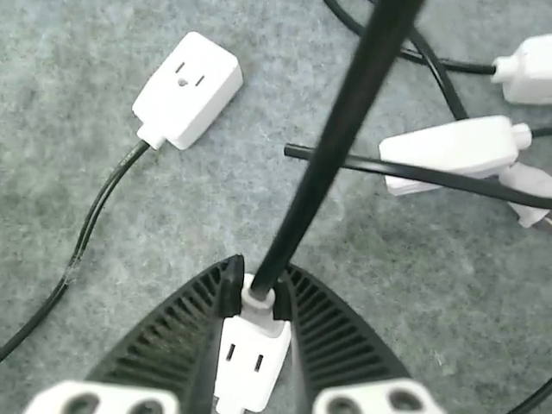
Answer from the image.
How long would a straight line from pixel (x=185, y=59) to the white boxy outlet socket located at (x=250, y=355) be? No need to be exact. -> 14 centimetres
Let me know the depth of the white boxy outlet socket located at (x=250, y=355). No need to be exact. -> 15 centimetres
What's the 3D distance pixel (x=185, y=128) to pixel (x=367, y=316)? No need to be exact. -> 12 centimetres
